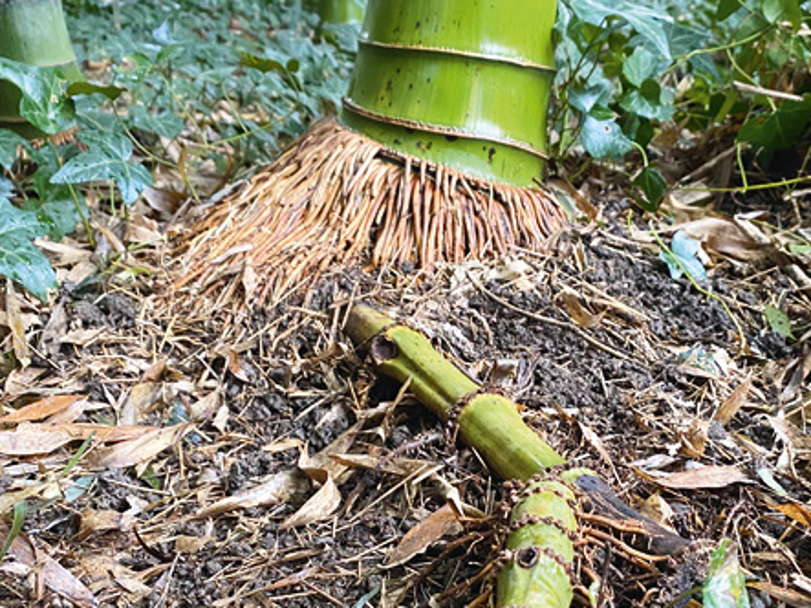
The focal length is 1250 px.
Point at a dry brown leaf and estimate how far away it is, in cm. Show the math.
Location: (259, 495)
Opposite edges: (193, 517), (306, 478)
Size in the image = √((306 - 193)² + (517 - 478)²) = 120 px
Real size ≈ 5.8 cm
Depth = focal length · real size / size in the image = 1250 · 5.8 / 120 = 60.4 cm
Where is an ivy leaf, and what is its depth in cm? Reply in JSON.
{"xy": [725, 596], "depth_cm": 46.4}
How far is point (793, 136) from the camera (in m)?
0.80
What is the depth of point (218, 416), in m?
0.65
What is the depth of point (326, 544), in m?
0.57
